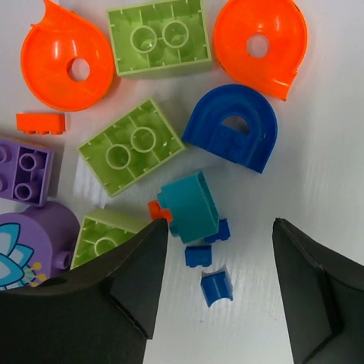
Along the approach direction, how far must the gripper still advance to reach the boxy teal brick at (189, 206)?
0.8cm
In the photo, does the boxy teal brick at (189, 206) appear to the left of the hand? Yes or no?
yes
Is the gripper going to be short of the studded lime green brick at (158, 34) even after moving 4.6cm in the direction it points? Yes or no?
yes
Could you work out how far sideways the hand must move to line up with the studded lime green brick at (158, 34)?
2.9cm left
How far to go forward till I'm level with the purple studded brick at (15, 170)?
2.8cm
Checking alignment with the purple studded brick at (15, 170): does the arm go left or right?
left
